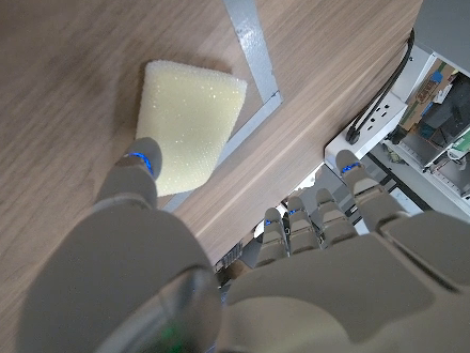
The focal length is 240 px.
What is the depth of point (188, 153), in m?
0.181
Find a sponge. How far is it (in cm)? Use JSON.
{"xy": [193, 96], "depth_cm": 14.9}
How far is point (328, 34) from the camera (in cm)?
21.3
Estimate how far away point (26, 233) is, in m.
0.159
